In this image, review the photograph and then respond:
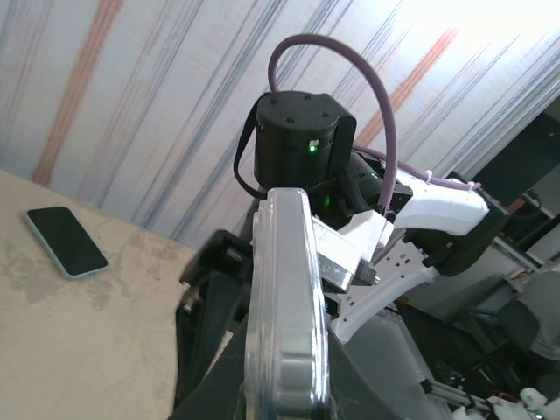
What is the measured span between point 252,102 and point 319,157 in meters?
0.458

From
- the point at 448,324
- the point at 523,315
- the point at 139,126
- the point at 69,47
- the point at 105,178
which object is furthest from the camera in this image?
the point at 448,324

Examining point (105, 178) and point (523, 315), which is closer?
point (105, 178)

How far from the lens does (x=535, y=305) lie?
241.5 centimetres

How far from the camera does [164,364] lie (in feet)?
1.651

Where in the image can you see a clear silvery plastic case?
[285, 298]

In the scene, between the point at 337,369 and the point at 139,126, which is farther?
the point at 139,126

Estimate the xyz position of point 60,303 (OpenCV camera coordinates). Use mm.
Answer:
(-306, 135, 479)

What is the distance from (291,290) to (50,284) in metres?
0.538

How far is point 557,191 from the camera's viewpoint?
248.1 centimetres

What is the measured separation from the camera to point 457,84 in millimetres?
693

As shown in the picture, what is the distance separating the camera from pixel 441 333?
3.182m

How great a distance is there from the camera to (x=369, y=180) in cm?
30.4

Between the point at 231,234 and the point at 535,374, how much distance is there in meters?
3.363

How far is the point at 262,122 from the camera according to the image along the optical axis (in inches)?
9.18

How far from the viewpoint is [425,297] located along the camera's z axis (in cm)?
315.0

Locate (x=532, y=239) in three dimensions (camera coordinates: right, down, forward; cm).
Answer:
(214.2, 26.4, 282.3)

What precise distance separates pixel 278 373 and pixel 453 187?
15.52 inches
